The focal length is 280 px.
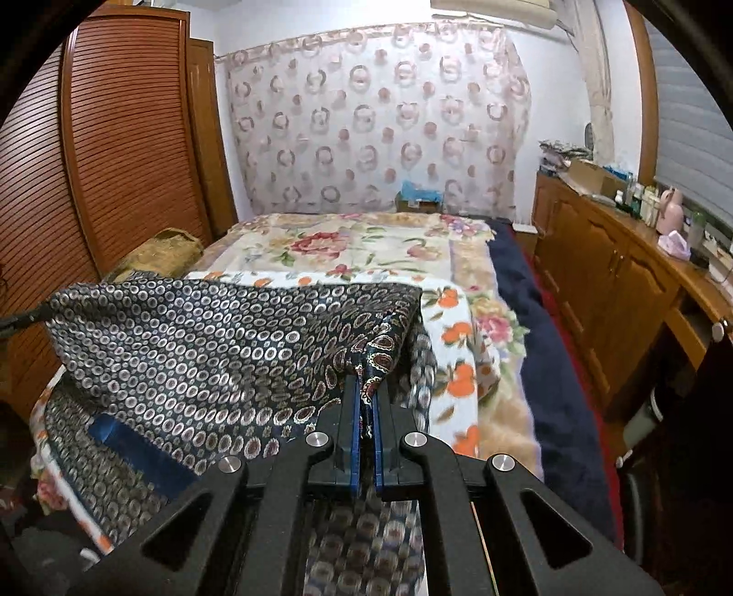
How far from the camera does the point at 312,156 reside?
1.95 metres

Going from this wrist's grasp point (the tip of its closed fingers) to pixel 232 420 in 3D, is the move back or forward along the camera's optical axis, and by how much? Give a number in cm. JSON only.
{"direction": "forward", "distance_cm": 5.8}

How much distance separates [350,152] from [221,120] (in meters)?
1.14

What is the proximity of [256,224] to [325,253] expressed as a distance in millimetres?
564

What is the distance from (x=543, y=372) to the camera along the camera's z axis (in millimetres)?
568

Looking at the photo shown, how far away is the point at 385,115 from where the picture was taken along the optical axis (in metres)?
1.69

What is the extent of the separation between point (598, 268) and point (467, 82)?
1501 millimetres

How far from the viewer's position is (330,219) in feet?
4.79

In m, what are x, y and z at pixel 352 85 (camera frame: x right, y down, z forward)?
(-0.089, -1.636, 1.568)

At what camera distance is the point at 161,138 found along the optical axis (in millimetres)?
878

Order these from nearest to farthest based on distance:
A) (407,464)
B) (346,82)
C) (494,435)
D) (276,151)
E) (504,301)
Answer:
(407,464), (494,435), (504,301), (346,82), (276,151)

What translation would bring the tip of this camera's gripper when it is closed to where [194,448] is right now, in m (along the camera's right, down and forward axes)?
(-0.132, 0.069, 0.041)

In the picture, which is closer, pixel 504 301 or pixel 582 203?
pixel 504 301

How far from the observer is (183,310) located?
0.28 meters

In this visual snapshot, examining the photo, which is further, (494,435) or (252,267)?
(252,267)

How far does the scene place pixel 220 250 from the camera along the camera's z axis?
1.21 m

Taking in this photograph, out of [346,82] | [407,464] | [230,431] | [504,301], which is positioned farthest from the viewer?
[346,82]

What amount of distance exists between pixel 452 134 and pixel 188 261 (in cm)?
192.4

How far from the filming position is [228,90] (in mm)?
1614

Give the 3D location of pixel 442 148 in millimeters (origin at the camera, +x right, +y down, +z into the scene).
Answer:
(566, -1183, 1755)

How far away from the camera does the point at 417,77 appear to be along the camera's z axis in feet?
4.80

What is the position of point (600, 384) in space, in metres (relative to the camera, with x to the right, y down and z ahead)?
(1.105, 0.340, 0.944)

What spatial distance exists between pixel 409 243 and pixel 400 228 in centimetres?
16.8

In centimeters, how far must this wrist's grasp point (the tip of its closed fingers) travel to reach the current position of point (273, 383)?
10.9

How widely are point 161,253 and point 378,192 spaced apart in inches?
72.25

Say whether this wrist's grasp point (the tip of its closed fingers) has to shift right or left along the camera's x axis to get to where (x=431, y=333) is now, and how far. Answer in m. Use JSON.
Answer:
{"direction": "right", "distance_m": 0.064}

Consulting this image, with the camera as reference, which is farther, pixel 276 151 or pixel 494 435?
pixel 276 151
